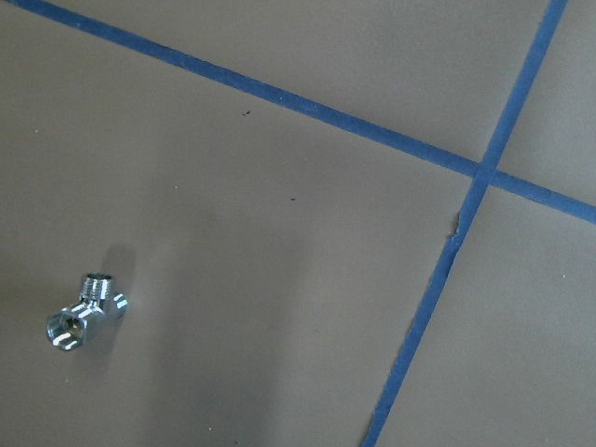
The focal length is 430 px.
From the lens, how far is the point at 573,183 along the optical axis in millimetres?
275

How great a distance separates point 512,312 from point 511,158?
0.330 feet

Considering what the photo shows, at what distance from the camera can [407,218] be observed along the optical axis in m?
0.285

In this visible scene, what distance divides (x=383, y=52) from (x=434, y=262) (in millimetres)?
141

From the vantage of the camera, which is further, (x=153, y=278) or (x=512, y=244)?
(x=153, y=278)

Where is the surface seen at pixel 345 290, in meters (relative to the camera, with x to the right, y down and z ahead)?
(0.032, 0.046, 0.293)

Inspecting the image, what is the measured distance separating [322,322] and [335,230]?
2.53 inches

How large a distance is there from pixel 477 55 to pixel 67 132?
277mm

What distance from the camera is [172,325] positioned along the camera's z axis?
0.999 ft

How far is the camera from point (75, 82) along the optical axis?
29.5cm

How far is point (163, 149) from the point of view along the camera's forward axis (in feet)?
0.965

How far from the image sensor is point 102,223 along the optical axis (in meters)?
0.302

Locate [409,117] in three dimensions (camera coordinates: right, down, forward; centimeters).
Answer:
(7.2, -6.9, 28.0)

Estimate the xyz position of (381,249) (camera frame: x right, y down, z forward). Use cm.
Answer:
(5.6, 1.7, 28.8)

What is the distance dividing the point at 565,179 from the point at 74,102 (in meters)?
0.329

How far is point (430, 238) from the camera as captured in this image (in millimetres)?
285

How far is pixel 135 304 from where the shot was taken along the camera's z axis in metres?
0.305

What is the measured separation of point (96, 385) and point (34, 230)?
11.9cm

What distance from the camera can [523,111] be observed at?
27.4 cm
